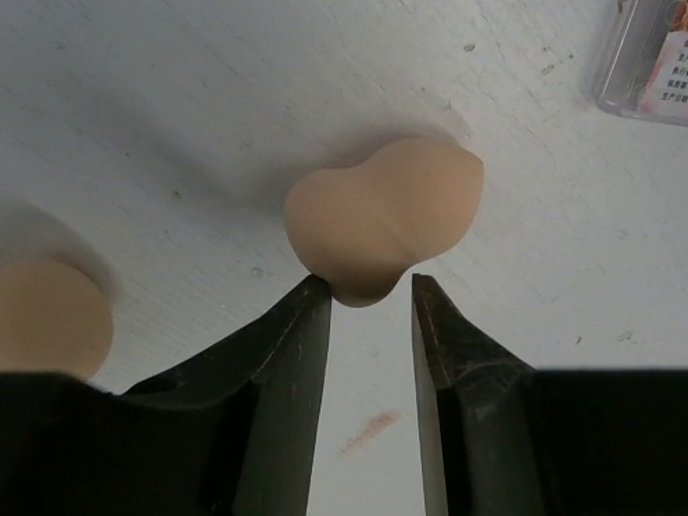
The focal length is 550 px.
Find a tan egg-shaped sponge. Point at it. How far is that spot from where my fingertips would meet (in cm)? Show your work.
Where the fingertips would meet: pixel (369, 285), depth ≈ 14.9 cm
Tan egg-shaped sponge: pixel (364, 222), depth ≈ 13.5 cm
Ahead = object depth − fingertip depth = 13.5 − 14.9 = -1.4 cm
Right of the fingertips ≈ -0.1 cm
Down from the fingertips ≈ -1.7 cm
Straight-line distance = √(ahead² + right² + down²) = √((-1.4)² + (-0.1)² + (-1.7)²) = 2.2 cm
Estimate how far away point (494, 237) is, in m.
0.180
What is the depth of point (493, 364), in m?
0.084
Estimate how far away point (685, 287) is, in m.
0.205
